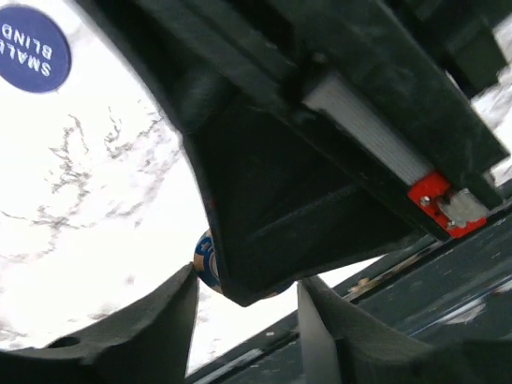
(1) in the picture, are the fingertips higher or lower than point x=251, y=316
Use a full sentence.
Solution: In the picture, the fingertips appear higher than point x=251, y=316.
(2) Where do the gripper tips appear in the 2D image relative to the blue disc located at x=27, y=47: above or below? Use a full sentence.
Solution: The gripper tips appear below the blue disc located at x=27, y=47 in the 2D image.
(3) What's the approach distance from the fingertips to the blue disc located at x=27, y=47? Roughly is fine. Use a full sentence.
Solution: Depth-wise, along the approach, the blue disc located at x=27, y=47 lies in front of the fingers by 14 cm.
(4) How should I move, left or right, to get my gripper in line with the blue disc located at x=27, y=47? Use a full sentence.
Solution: With respect to the fingers, the blue disc located at x=27, y=47 is located on the left.
